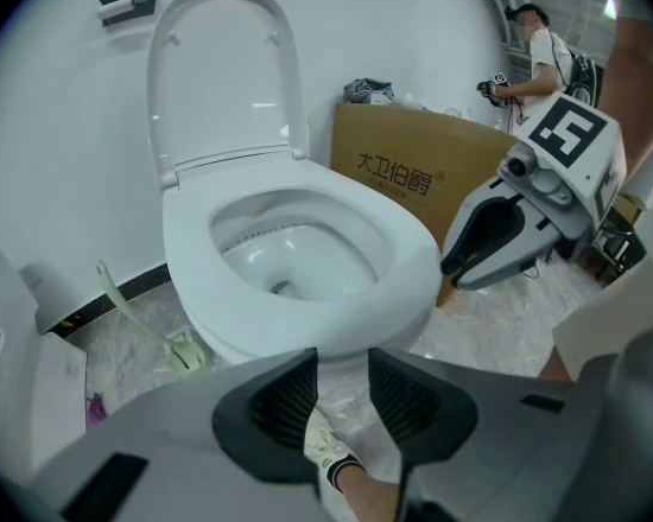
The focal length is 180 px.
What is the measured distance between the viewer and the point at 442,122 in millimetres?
397

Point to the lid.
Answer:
(219, 74)

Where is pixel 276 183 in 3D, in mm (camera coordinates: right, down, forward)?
(-111, -167, 366)

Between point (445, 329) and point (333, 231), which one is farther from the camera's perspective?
point (445, 329)

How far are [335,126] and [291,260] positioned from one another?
28.45 inches

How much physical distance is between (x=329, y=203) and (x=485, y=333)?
0.81 meters

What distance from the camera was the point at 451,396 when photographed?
42mm

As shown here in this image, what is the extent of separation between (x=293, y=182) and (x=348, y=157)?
0.54 meters

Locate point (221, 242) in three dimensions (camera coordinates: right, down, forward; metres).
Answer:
(-0.216, -0.037, 0.345)

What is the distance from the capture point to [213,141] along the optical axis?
1.169ft

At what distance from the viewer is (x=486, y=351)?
0.51 m

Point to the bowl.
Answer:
(232, 343)

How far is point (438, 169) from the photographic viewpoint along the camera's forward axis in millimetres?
475

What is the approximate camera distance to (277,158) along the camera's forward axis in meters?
0.45

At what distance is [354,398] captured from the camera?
0.45m

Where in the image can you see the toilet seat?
[413,271]

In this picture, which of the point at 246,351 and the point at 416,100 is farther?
the point at 416,100

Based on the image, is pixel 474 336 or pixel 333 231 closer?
pixel 333 231

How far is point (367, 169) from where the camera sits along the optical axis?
0.71 meters

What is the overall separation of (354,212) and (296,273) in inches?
10.30
